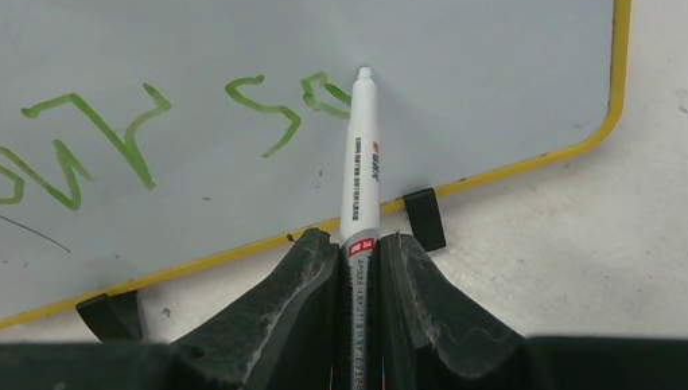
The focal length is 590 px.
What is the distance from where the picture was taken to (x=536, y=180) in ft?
0.846

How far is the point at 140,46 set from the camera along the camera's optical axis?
6.95 inches

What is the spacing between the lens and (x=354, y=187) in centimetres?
15.3

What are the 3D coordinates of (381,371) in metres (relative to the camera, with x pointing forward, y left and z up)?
(0.111, -0.007, -0.033)

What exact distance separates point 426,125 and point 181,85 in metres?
0.086

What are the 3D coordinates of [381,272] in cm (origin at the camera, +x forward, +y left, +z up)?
(12.7, -0.8, -1.7)

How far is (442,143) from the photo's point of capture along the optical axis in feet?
0.721

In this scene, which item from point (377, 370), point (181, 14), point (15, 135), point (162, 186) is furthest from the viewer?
point (162, 186)

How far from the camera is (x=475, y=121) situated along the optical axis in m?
0.214

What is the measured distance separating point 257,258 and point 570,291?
137mm

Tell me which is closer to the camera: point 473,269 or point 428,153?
point 428,153

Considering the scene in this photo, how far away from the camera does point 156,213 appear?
229 mm

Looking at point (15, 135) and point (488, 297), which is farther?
point (488, 297)

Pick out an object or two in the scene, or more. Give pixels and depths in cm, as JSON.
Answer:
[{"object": "white marker", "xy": [360, 167], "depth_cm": 15.7}]

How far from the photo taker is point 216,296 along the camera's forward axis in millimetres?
270

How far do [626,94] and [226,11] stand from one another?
187 millimetres

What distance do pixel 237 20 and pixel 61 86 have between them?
0.195 ft

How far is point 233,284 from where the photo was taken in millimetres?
269
